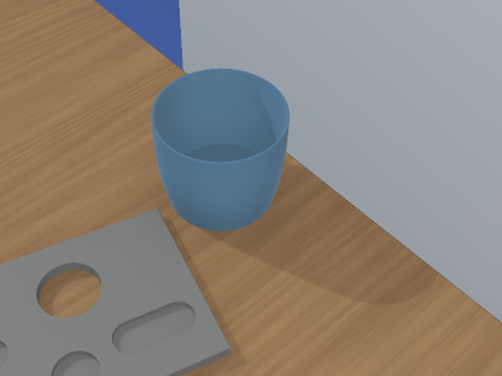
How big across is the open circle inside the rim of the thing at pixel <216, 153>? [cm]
9.3
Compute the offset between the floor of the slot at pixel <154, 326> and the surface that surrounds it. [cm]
0.4
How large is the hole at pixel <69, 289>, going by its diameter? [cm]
4.3
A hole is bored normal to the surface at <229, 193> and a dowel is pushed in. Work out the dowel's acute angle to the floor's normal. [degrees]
88
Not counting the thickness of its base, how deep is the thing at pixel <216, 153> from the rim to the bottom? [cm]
7.4
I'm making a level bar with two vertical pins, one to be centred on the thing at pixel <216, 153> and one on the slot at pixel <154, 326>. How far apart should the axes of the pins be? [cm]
13.1
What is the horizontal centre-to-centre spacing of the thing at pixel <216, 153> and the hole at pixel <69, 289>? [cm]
13.9
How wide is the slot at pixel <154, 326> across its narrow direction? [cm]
2.4
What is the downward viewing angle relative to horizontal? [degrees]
49
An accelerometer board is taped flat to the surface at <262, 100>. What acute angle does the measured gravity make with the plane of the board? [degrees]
1
